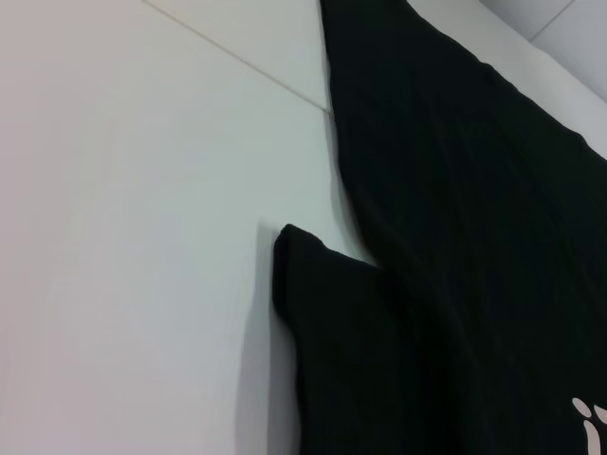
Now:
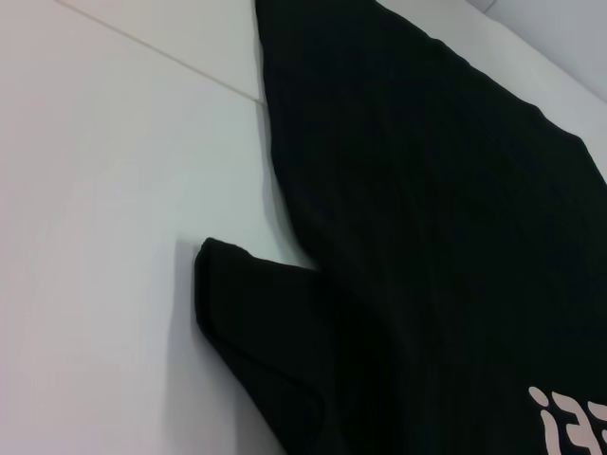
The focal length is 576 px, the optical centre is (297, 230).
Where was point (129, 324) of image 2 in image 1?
[221, 297]
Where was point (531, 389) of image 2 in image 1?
[574, 400]
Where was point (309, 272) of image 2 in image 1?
[375, 270]
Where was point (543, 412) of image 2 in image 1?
[586, 422]
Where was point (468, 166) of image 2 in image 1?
[515, 185]
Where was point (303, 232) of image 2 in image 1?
[367, 232]
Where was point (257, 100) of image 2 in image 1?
[324, 110]
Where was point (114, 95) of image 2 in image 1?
[204, 95]
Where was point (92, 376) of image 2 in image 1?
[192, 338]
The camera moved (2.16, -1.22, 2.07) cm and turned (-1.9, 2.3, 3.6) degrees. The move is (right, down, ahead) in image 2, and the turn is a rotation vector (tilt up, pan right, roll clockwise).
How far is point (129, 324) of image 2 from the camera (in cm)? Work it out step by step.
In image 1: (221, 297)
Lens distortion: small
With the camera's turn undone = (221, 297) rotated by (1.9, -2.3, -3.6) degrees = (201, 283)
Parallax in x = 201 - 129 = 72 px
Pixels from centre = 201 - 297 = -96 px
Depth = (focal length * move right - pixels from centre * move ahead) / parallax = (576 * 2.16 - (-96) * 2.07) / 72 = (1244.16 - (-198.72)) / 72 = 1442.88 / 72 = 20.0 cm
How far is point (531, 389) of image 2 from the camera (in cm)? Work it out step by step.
In image 1: (574, 400)
Lens distortion: small
With the camera's turn undone = (574, 400) rotated by (1.9, -2.3, -3.6) degrees = (553, 360)
Parallax in y = 360 - 389 = -29 px
Pixels from centre = 360 - 230 = 130 px
Depth = (focal length * move down - pixels from centre * move ahead) / parallax = (576 * (-1.22) - 130 * 2.07) / (-29) = (-702.72 - 269.1) / (-29) = -971.82 / (-29) = 33.5 cm
